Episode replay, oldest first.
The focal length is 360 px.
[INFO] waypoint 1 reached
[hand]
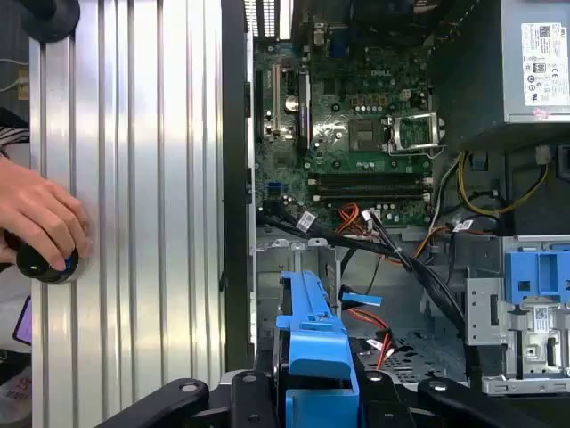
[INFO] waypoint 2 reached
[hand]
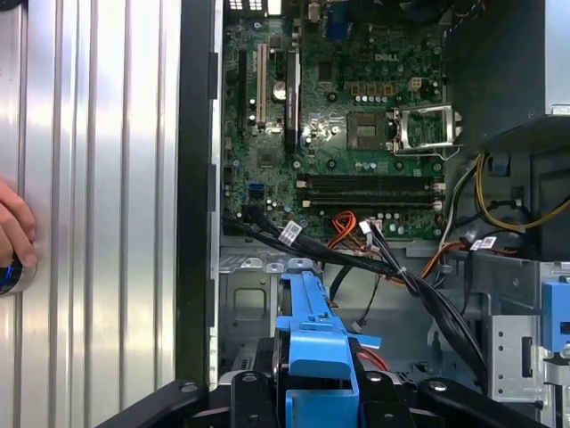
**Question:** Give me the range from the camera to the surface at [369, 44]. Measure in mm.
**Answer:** About 392 millimeters.

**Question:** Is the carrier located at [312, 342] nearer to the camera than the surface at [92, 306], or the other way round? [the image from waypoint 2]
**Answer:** The carrier located at [312, 342] is nearer.

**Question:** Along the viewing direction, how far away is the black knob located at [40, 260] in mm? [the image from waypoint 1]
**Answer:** Somewhere near 419 millimeters.

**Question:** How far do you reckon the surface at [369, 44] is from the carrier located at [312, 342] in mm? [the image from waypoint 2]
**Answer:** Roughly 375 millimeters.

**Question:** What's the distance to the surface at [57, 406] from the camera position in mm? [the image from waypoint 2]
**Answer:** Somewhere near 397 millimeters.

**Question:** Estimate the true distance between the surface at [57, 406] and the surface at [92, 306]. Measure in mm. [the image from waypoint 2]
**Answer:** 119 millimeters or so.

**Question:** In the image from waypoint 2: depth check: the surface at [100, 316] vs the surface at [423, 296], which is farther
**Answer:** The surface at [100, 316] is further.

